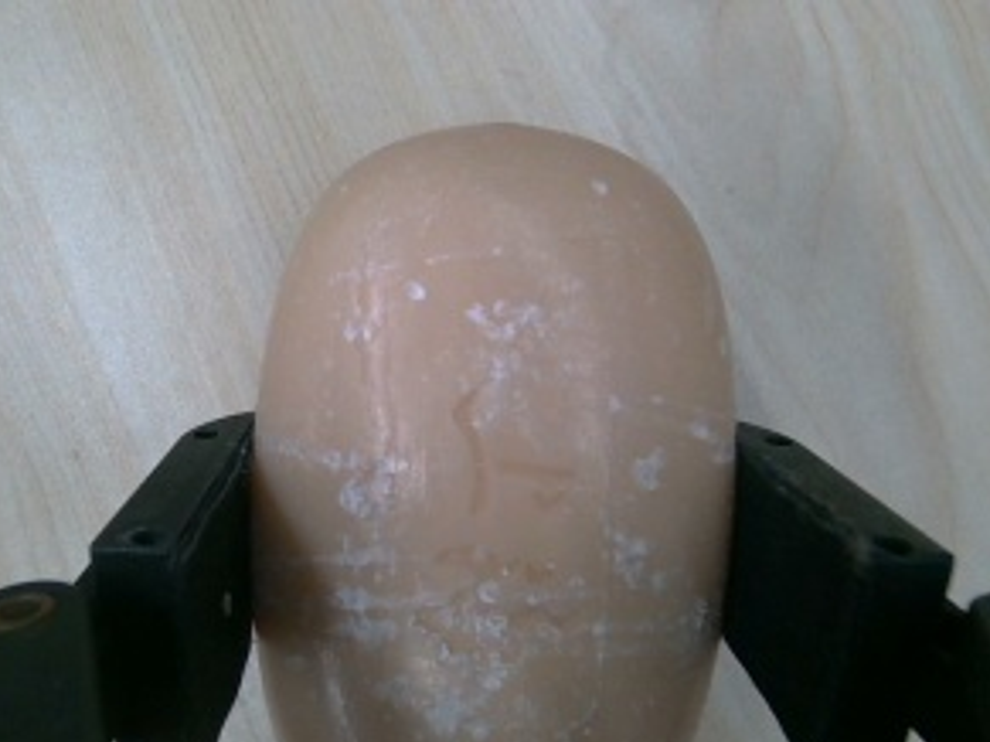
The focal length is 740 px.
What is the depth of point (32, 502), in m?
0.144
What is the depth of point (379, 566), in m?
0.073
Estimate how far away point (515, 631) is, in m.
0.071
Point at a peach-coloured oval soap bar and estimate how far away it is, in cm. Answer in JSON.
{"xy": [495, 450], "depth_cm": 7.1}
